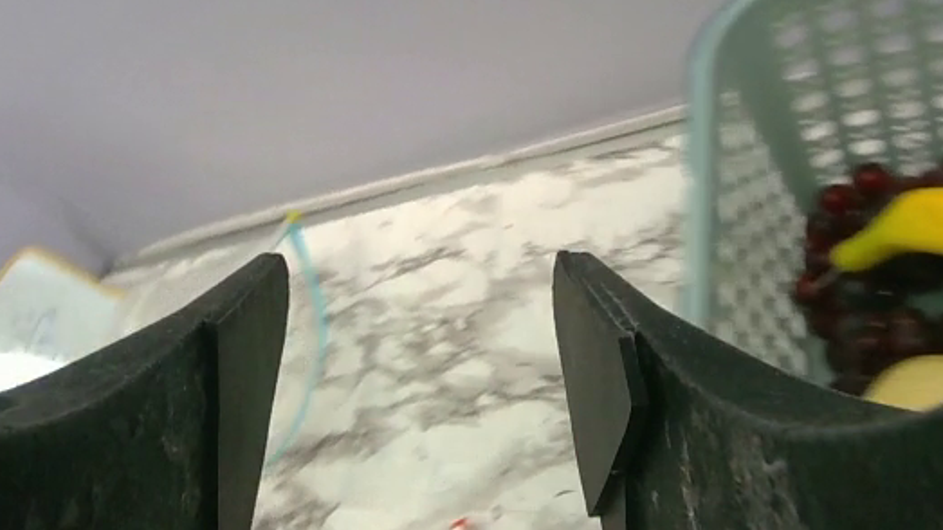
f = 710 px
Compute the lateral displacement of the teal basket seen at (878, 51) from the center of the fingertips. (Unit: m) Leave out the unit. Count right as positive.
0.229
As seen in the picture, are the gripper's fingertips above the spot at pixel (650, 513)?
yes
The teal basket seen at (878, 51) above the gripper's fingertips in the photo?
yes
